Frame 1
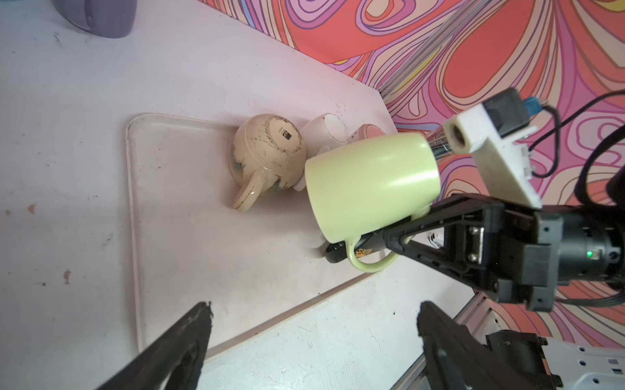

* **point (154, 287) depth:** 212 mm
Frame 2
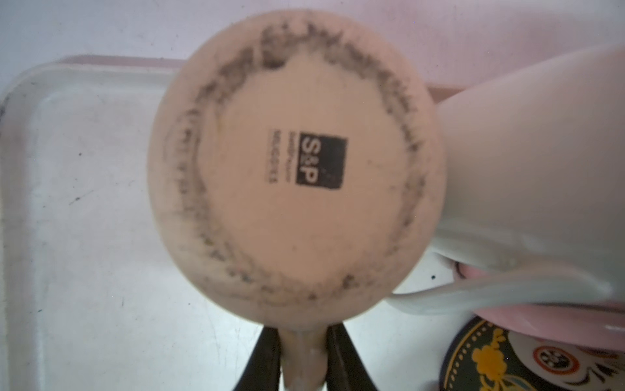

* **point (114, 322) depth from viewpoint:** 131 mm
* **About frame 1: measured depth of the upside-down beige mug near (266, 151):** 260 mm
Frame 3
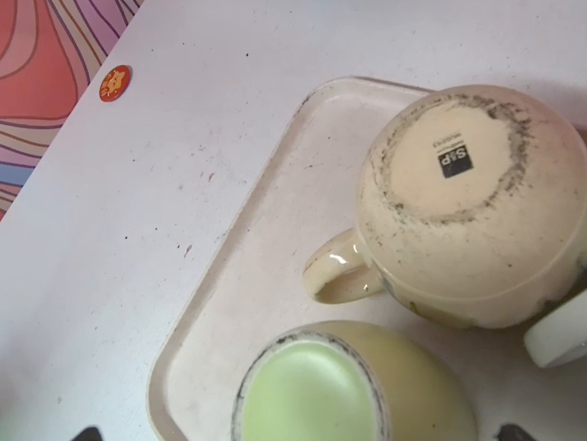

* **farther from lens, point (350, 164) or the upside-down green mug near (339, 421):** Point (350, 164)
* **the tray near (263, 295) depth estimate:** 282 mm
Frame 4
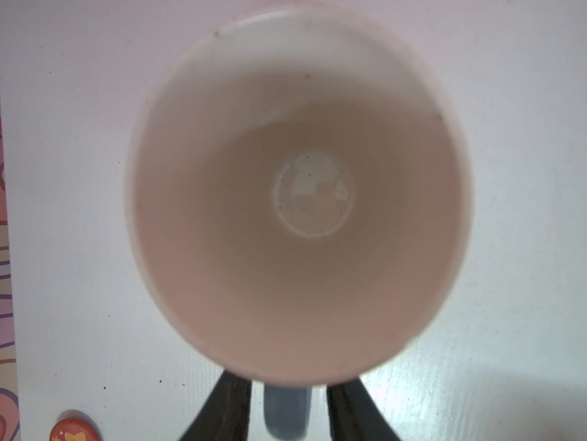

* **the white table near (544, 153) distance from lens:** 136 mm
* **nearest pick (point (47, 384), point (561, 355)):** Point (561, 355)
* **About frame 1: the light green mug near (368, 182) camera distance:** 178 mm
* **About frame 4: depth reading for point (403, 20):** 139 mm
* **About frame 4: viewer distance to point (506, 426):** 157 mm
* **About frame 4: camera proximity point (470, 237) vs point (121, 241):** Point (470, 237)
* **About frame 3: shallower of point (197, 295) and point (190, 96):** Point (197, 295)
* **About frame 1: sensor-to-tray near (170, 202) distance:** 250 mm
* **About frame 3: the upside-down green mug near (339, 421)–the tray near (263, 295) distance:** 159 mm
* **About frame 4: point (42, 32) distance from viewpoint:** 176 mm
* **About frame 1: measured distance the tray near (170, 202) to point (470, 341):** 284 mm
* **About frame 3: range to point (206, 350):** 288 mm
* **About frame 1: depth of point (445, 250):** 206 mm
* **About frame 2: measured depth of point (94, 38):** 126 mm
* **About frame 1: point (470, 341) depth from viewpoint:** 70 mm
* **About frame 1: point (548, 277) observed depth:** 142 mm
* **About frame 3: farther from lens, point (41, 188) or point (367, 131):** Point (41, 188)
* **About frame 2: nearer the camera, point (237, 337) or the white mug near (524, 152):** The white mug near (524, 152)
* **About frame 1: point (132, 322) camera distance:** 195 mm
